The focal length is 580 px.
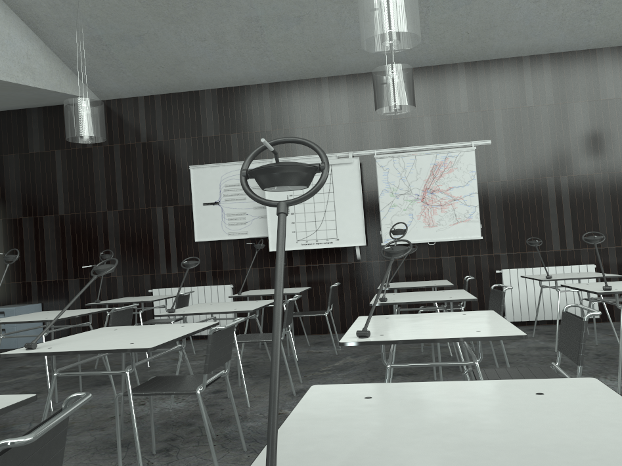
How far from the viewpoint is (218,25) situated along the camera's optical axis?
256 inches

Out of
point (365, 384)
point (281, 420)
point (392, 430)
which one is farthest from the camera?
point (281, 420)

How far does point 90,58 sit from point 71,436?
497cm

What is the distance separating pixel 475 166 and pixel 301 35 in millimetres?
2553

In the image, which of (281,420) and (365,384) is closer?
(365,384)

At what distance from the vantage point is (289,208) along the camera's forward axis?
7169 mm

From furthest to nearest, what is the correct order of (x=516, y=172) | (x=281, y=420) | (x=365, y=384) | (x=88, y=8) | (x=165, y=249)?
(x=165, y=249) > (x=516, y=172) > (x=88, y=8) > (x=281, y=420) > (x=365, y=384)

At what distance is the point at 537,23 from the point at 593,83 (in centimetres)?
107

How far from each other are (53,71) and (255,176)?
269 inches

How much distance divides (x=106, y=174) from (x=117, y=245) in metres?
0.97

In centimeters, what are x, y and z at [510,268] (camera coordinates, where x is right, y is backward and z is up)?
(239, -694, -43)

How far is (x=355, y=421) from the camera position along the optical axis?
3.83ft

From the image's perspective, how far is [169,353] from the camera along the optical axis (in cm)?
656

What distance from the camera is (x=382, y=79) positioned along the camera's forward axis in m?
5.09

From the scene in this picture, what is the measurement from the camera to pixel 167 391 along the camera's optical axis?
8.84ft

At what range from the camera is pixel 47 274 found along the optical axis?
25.9 ft

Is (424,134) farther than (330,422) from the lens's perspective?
Yes

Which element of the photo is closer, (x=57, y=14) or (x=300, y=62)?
(x=57, y=14)

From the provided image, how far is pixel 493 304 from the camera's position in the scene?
421 centimetres

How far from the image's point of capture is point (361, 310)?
722 cm

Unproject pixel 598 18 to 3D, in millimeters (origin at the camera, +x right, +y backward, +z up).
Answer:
(3187, -6438, 2388)

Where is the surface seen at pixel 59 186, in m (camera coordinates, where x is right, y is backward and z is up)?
(-3.39, -7.92, 0.62)

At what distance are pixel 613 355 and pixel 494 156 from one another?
295cm
